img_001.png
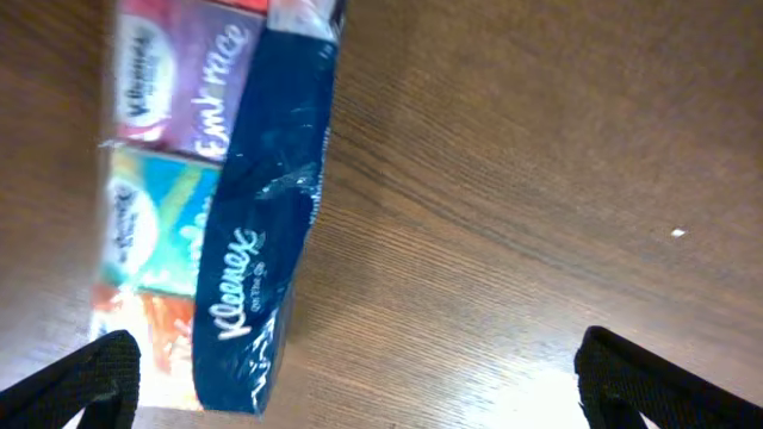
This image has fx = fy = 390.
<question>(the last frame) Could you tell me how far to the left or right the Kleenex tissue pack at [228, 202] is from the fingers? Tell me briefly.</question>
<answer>Estimate: 6 centimetres to the left.</answer>
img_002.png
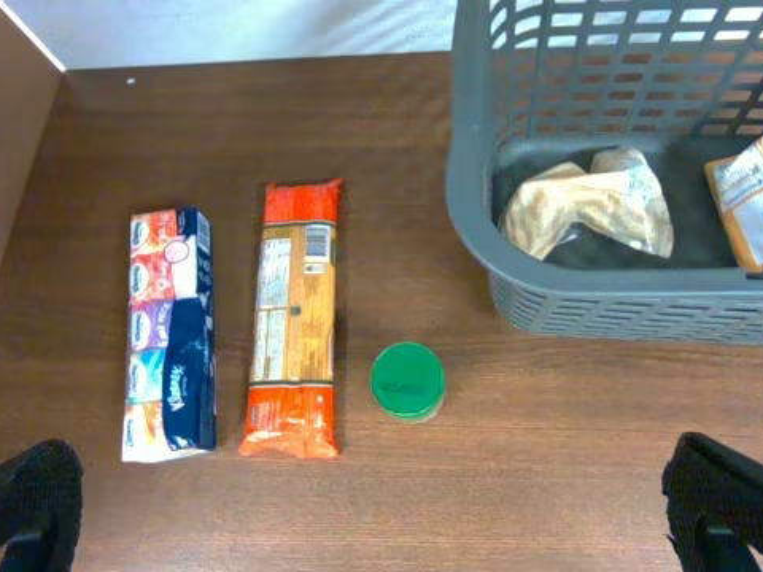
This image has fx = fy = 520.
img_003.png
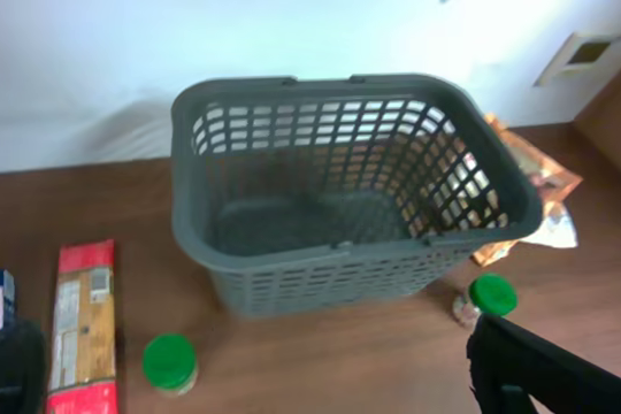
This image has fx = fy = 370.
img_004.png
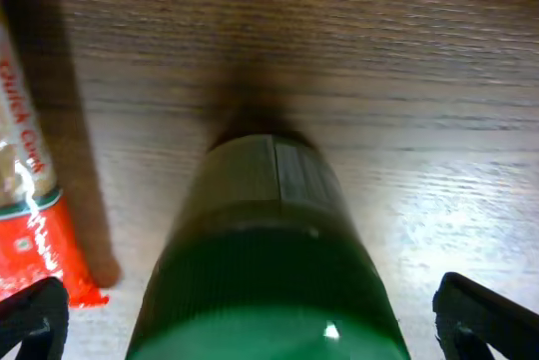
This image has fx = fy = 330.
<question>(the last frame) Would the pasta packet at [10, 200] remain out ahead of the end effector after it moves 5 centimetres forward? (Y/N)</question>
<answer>N</answer>
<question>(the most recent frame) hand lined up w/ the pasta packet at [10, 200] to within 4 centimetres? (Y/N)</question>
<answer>N</answer>
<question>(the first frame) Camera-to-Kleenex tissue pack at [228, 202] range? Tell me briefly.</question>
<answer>I'd estimate 14 centimetres.</answer>
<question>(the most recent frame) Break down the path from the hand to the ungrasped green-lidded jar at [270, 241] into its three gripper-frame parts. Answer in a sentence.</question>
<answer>I'd say 0 centimetres to the right, 3 centimetres up and 1 centimetre back.</answer>
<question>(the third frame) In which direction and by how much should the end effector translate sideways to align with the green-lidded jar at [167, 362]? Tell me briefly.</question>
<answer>Best guess: 15 centimetres to the left.</answer>
